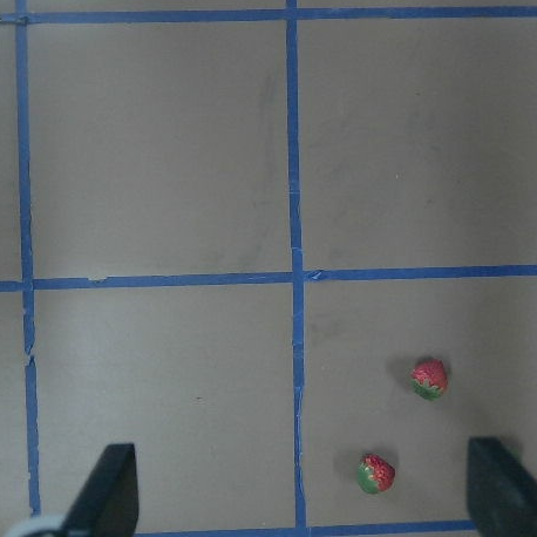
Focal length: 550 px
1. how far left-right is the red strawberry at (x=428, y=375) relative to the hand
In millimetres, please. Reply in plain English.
For the red strawberry at (x=428, y=375): 136 mm right.
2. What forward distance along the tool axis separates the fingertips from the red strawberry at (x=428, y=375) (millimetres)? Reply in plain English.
Estimated 316 mm.
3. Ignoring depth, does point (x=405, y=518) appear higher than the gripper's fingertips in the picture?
No.
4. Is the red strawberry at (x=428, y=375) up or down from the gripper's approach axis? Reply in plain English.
It's down in the gripper's frame.
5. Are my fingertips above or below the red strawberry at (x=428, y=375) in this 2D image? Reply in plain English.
In the 2D image, the fingertips are below the red strawberry at (x=428, y=375).
